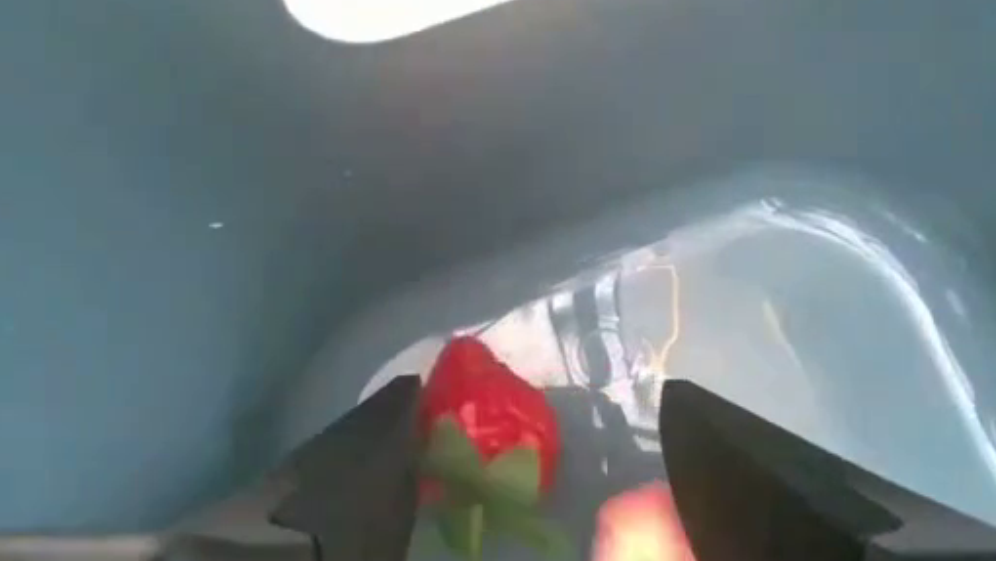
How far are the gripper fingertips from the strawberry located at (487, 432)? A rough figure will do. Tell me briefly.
About 1 cm straight-line.
